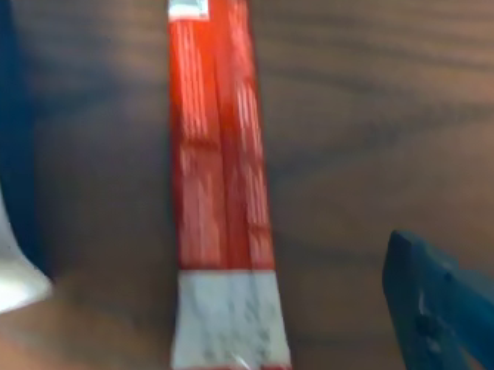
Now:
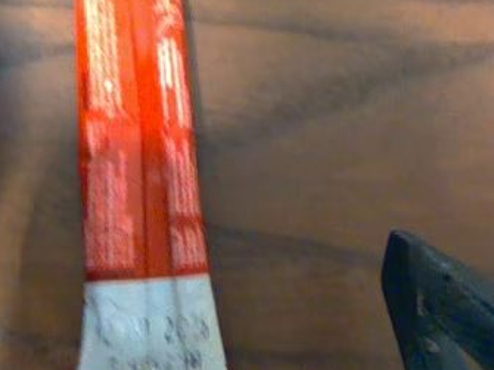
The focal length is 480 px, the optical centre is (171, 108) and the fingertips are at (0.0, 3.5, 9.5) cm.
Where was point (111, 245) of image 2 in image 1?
[202, 244]
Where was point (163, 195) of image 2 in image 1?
[243, 209]
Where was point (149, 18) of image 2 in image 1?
[229, 68]
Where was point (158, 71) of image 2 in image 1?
[237, 111]
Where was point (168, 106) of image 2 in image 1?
[246, 140]
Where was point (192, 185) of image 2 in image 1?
[264, 202]
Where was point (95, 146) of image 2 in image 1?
[186, 167]
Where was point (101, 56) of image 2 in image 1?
[191, 96]
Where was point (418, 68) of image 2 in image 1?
[434, 120]
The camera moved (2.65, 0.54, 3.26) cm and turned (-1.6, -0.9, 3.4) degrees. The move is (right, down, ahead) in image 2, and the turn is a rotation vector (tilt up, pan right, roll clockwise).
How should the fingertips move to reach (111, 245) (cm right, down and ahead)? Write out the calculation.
In image 1: (202, 244)
Lens distortion: small
Corrected for the turn = (202, 244) rotated by (1.6, 0.9, -3.4) degrees = (217, 228)
Shift in x = 217 − 111 = 106 px
Pixels from centre = 217 − 171 = 46 px
Depth = (focal length × move right − pixels from centre × move ahead) / shift = (480 × 2.65 − 46 × 3.26) / 106 = (1272 − 149.96) / 106 = 1122.04 / 106 = 10.6 cm
Right of the camera = (x − centre x) × depth / focal length = (111 − 171) × 10.6 / 480 = -1.3 cm
Down from the camera = (y − centre y) × depth / focal length = (245 − 108) × 10.6 / 480 = 3.0 cm
From the fingertips = (right, down, depth) − fingertips = (-1.3, 3.0, 10.6) − (0.0, 3.5, 9.5) = (-1.3, -0.5, 1.1) cm
Between the fingers? maybe
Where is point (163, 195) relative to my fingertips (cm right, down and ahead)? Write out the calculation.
In image 1: (243, 209)
Lens distortion: small
Corrected for the turn = (243, 209) rotated by (1.6, 0.9, -3.4) degrees = (256, 191)
Shift in x = 256 − 163 = 93 px
Pixels from centre = 256 − 171 = 85 px
Depth = (focal length × move right − pixels from centre × move ahead) / shift = (480 × 2.65 − 85 × 3.26) / 93 = (1272 − 277.1) / 93 = 994.9 / 93 = 10.7 cm
Right of the camera = (x − centre x) × depth / focal length = (163 − 171) × 10.7 / 480 = -0.2 cm
Down from the camera = (y − centre y) × depth / focal length = (195 − 108) × 10.7 / 480 = 1.9 cm
From the fingertips = (right, down, depth) − fingertips = (-0.2, 1.9, 10.7) − (0.0, 3.5, 9.5) = (-0.2, -1.6, 1.2) cm
Between the fingers? no
